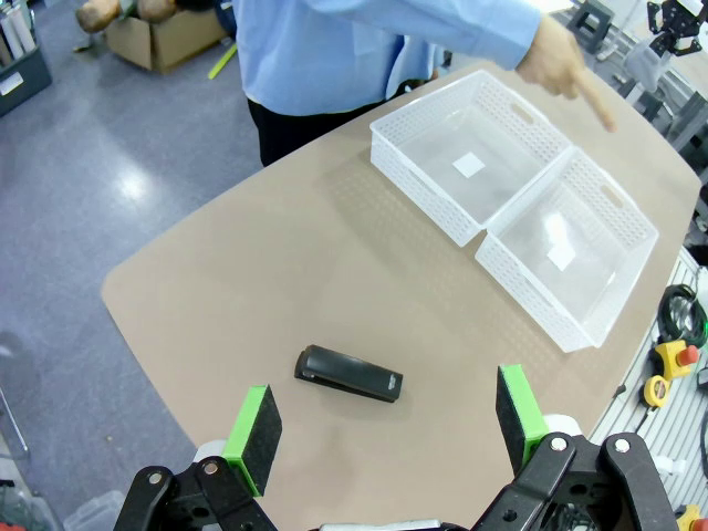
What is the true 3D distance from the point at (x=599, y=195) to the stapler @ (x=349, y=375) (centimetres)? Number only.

52.7

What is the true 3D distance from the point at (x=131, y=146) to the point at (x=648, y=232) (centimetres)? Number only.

199.3

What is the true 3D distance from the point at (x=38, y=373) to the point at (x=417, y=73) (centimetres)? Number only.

160.7

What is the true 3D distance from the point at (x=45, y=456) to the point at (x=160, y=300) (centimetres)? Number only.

122.0

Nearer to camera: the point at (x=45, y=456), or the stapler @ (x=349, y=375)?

stapler @ (x=349, y=375)

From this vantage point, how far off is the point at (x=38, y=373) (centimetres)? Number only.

115.8

